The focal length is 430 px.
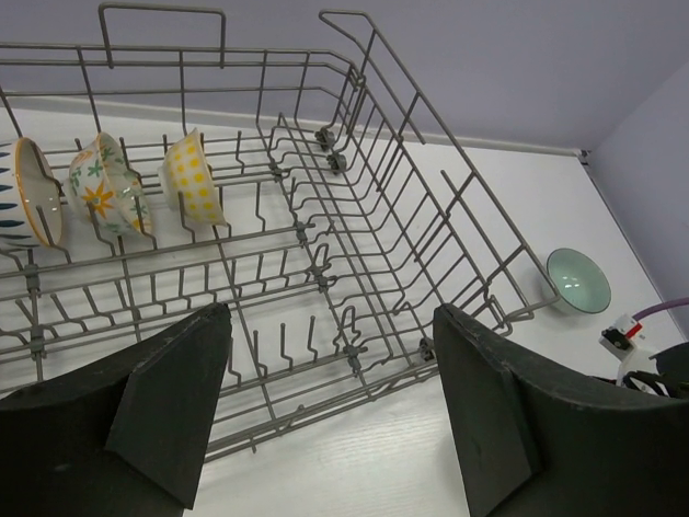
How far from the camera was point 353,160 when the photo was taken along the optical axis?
0.663 meters

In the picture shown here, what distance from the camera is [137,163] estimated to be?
1.863 ft

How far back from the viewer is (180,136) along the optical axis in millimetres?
622

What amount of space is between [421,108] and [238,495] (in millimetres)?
656

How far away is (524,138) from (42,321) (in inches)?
34.43

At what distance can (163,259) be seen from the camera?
50.5 cm

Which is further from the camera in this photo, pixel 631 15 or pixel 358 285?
pixel 631 15

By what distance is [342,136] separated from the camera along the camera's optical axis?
27.75 inches

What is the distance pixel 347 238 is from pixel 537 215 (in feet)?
1.299

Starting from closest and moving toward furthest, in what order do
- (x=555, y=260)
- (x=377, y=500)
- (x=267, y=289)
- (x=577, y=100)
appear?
(x=377, y=500) < (x=267, y=289) < (x=555, y=260) < (x=577, y=100)

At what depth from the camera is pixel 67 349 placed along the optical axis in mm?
428

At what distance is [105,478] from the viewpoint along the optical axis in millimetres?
74

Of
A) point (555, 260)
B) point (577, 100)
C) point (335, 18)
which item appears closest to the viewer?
point (335, 18)

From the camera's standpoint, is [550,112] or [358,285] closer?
[358,285]

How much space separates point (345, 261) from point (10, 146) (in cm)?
37.6

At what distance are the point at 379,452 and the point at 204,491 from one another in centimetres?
19.2

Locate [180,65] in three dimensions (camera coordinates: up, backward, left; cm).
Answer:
(23.9, -53.1, 20.3)

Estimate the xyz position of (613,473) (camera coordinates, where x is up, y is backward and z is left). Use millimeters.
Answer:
(-28, -55, -35)

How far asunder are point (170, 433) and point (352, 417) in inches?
16.97

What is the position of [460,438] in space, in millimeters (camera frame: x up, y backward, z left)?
(-50, -116, -32)

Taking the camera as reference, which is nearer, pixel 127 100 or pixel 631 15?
pixel 127 100

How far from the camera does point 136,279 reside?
483 millimetres

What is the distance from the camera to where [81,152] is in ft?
1.428
